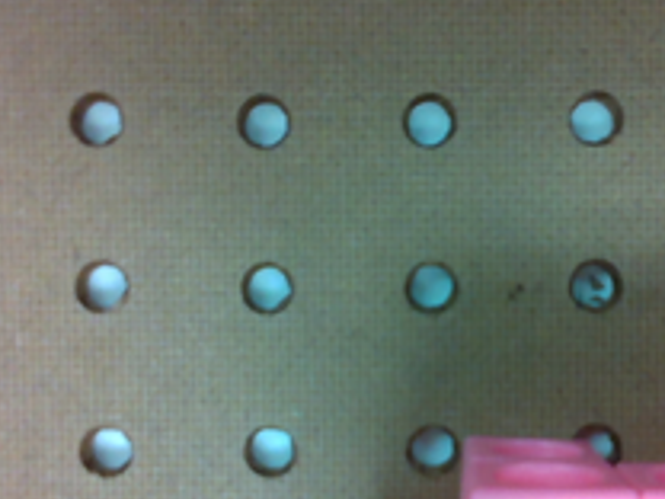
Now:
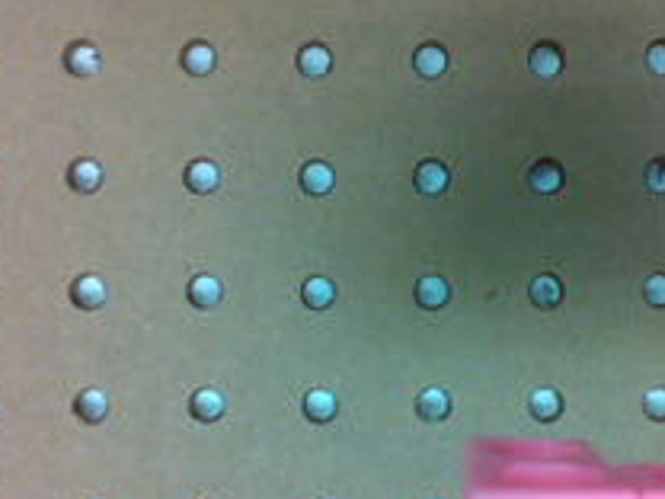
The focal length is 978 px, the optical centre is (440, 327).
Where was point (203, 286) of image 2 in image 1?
[100, 280]
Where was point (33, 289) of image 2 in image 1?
out of view
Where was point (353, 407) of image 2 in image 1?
[318, 453]
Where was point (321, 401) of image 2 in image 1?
[272, 444]
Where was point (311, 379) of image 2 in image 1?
[258, 412]
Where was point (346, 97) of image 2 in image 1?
[307, 6]
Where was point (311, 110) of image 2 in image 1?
[256, 24]
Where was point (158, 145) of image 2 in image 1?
[34, 76]
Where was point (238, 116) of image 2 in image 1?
[149, 34]
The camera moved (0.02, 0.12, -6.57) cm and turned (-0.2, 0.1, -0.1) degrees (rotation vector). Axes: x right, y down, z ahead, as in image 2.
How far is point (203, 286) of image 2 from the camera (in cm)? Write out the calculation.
Match in image 1: (100, 280)
Lens distortion: small
Corrected for the turn = (100, 280) rotated by (0.2, -0.1, 0.1) degrees = (98, 276)
Disparity in x = 98 - 203 = -105 px
Pixels from centre = 98 - 440 = -342 px
Depth = (focal length * move right - pixels from centre * move ahead) / disparity = (978 * 0.02 - (-342) * (-6.57)) / (-105) = (19.56 - 2246.94) / (-105) = -2227.38 / (-105) = 21.2 cm
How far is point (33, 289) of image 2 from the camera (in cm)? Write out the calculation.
Match in image 1: out of view, so can't triangulate
Estimated depth ≈ 21.6 cm
